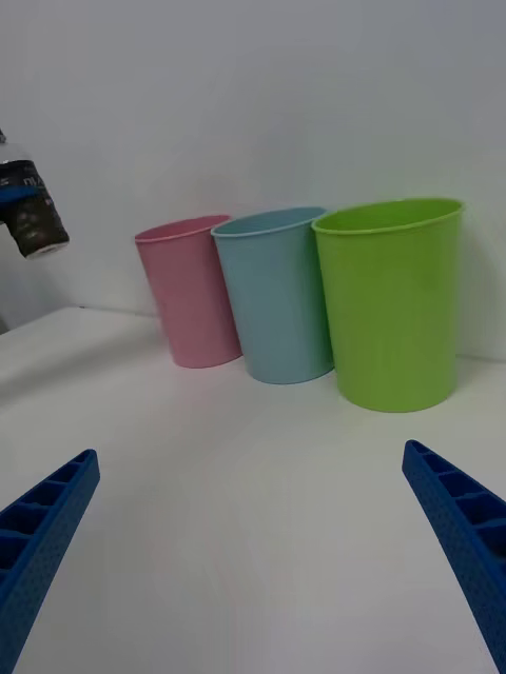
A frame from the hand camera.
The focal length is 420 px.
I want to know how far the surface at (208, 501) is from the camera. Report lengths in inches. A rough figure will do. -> 17 inches.
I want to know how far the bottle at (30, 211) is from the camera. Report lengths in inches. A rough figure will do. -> 18 inches.
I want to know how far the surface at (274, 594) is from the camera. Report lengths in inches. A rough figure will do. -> 13 inches.
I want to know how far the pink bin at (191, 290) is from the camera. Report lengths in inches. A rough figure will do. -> 24 inches.
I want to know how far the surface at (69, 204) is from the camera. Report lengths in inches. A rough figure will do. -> 36 inches.
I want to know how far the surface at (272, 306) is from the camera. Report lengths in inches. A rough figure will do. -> 21 inches.
